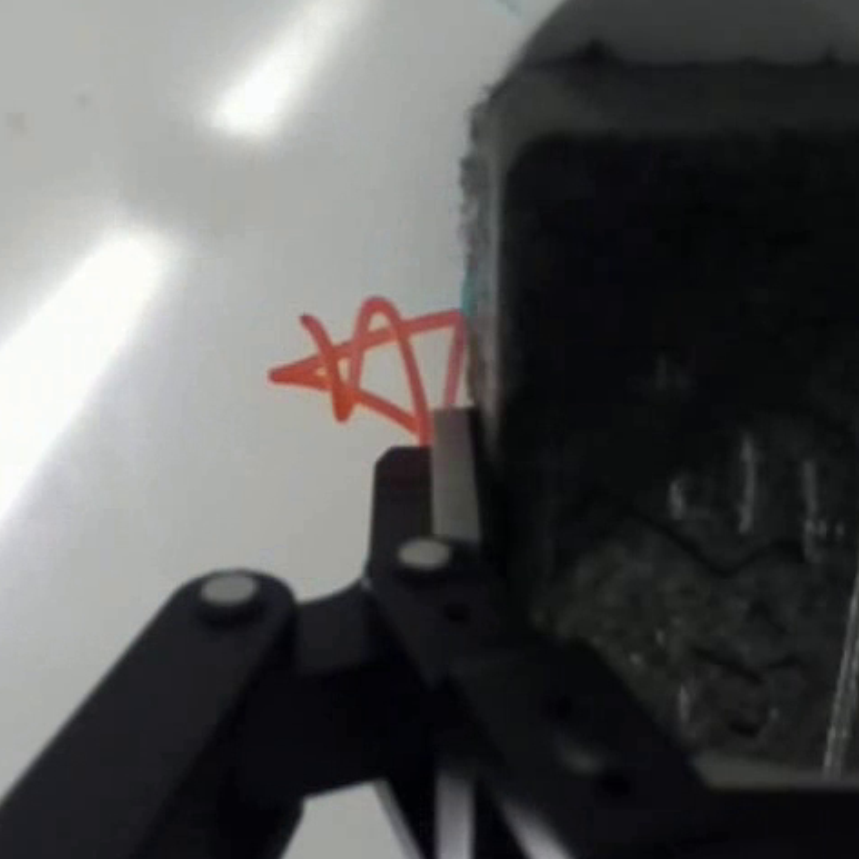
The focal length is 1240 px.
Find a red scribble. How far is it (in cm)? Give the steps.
Pixel: (324, 373)
Opposite edges: (358, 410), (388, 299)
Size in pixels = √((388 - 358)² + (410 - 299)²) = 115 px
Real size ≈ 1.7 cm
Distance = focal length × real size / size in pixels = 1240 × 1.7 / 115 = 18.3 cm
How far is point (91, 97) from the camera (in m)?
0.17
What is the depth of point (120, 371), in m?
0.18
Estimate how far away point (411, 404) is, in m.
0.18
